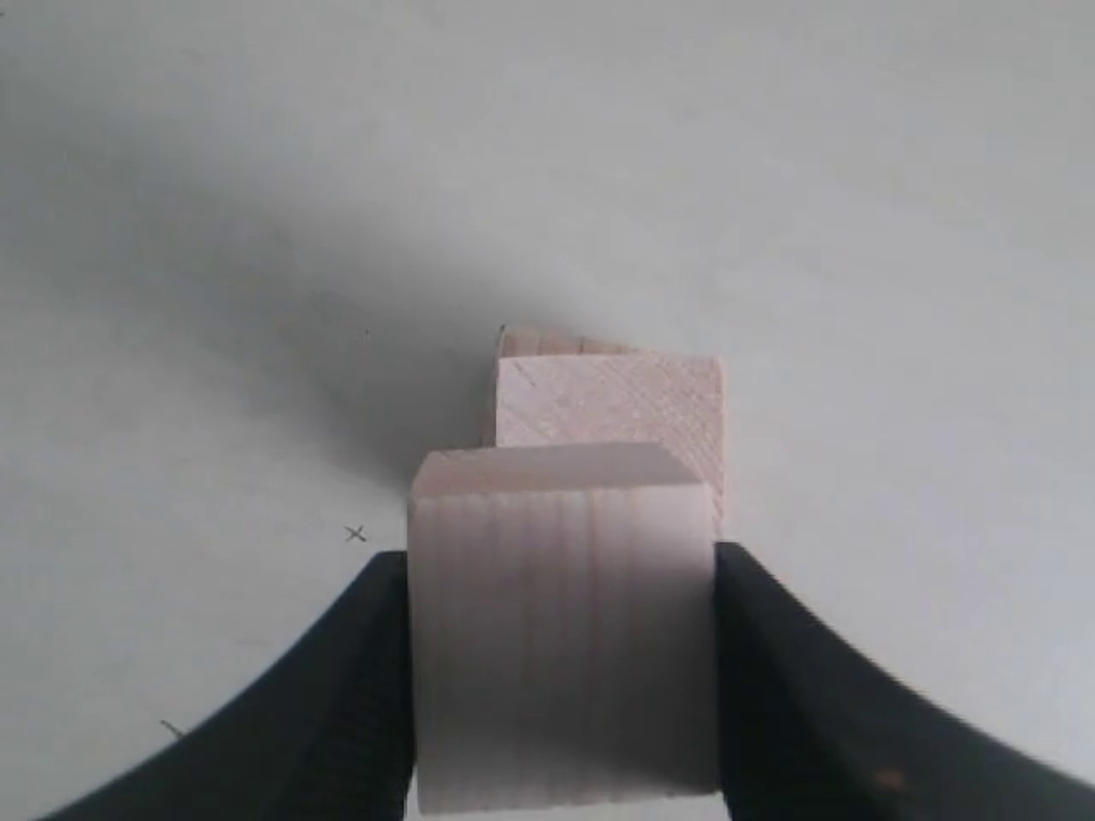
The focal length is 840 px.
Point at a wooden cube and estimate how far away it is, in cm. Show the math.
Pixel: (560, 563)
Edges: (413, 632), (710, 620)
Size in the image = sqrt((710 - 413)**2 + (632 - 620)**2) = 297 px
Actual size ~ 3.8 cm
Distance from the camera = focal length * actual size / size in the image = 840 * 3.8 / 297 = 10.7 cm
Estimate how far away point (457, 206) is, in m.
0.37
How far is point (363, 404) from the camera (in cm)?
36.2
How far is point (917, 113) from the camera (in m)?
0.38
